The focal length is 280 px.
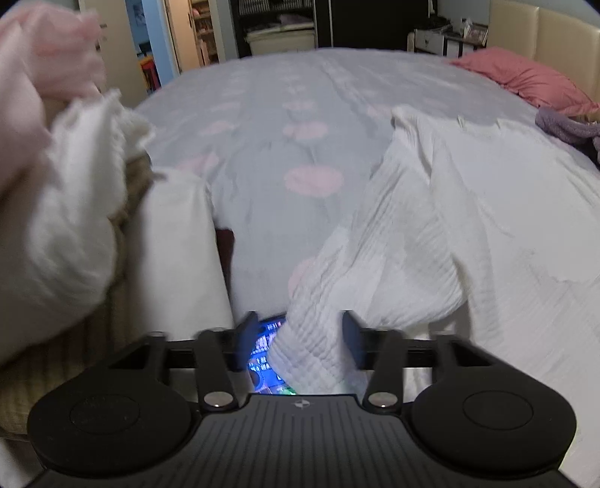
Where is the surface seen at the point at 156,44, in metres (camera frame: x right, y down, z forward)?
(-1.753, -2.489, 2.317)

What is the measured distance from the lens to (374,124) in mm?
435

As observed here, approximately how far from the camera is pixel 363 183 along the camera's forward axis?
1.030 feet

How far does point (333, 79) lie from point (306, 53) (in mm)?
660

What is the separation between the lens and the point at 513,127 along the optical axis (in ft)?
1.375

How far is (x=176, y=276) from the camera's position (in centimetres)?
13.9

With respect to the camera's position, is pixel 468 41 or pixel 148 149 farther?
pixel 468 41

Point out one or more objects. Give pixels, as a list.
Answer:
- lit phone (263, 347)
- white garment (468, 233)

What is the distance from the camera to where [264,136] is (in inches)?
16.59

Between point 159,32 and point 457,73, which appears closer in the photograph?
point 457,73

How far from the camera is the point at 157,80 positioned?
2.770 m

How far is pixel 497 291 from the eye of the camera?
204mm

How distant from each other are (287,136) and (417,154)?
21.0 centimetres

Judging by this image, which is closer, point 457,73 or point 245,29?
point 457,73

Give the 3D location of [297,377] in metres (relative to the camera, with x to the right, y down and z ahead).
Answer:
(-0.003, 0.075, 0.156)

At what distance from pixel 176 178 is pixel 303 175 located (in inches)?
6.32

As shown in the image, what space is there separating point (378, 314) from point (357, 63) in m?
1.044

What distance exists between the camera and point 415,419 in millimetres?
53
